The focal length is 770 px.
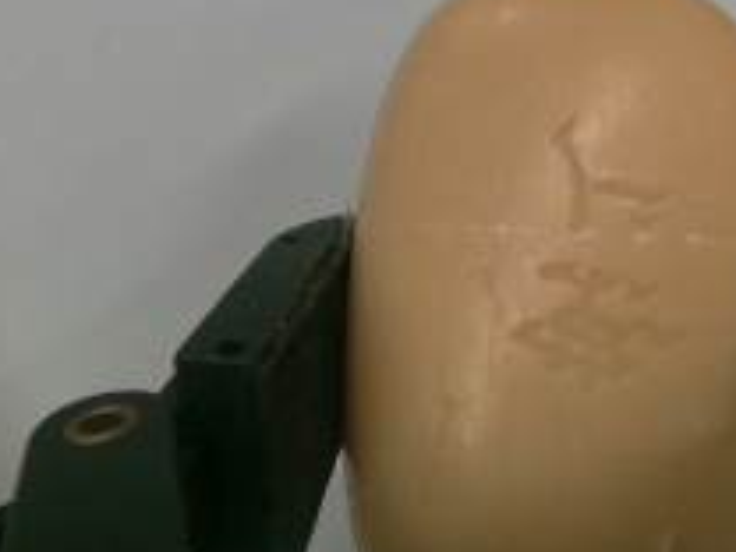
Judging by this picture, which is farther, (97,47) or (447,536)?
(97,47)

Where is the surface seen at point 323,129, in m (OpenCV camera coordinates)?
(-0.010, -0.034, 0.181)

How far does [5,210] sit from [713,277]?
0.524 ft

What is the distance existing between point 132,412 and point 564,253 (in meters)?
0.042

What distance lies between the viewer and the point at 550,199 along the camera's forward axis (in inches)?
3.01

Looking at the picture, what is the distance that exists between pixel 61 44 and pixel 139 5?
2.1 centimetres

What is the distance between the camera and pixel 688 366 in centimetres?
7.2

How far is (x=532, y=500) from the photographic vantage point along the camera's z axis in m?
0.072

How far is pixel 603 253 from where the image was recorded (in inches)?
2.94

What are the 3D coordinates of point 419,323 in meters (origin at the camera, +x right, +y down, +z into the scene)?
(0.005, 0.005, 0.079)

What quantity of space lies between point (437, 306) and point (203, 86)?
0.130 m

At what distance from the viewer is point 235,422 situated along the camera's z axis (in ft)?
0.229

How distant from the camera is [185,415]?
71mm

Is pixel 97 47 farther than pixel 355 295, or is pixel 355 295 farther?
pixel 97 47

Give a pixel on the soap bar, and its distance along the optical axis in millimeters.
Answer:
(585, 313), 74 millimeters

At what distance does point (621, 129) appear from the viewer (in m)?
0.077

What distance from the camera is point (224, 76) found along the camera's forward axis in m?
0.189

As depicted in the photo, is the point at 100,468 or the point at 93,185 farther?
the point at 93,185
